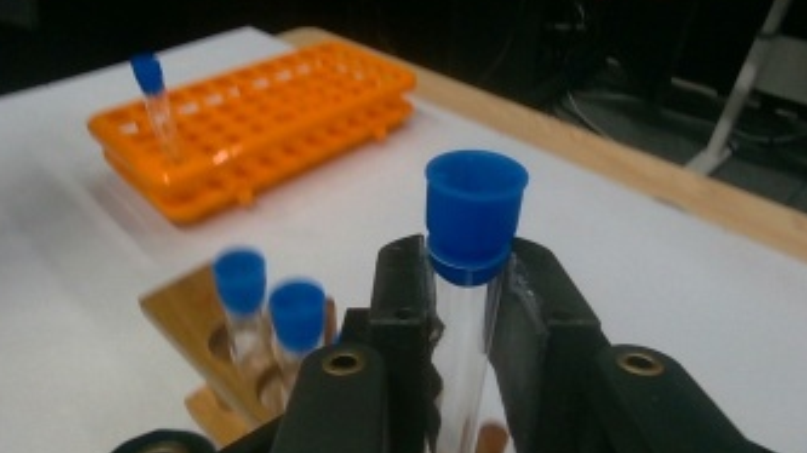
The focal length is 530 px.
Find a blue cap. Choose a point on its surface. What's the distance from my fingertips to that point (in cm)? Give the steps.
Where the fingertips would meet: pixel (450, 284), depth ~ 11.2 cm
Blue cap: pixel (476, 178), depth ~ 7.2 cm
Ahead = object depth - fingertip depth = 7.2 - 11.2 = -4.0 cm
Right of the fingertips ~ 0.0 cm
Down from the fingertips ~ -1.7 cm
Distance = sqrt(ahead**2 + right**2 + down**2) = sqrt((-4.0)**2 + 0.0**2 + (-1.7)**2) = 4.3 cm
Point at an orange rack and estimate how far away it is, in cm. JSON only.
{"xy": [272, 117], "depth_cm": 40.0}
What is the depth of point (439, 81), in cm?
61.3
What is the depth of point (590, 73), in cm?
203.7
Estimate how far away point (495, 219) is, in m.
0.069
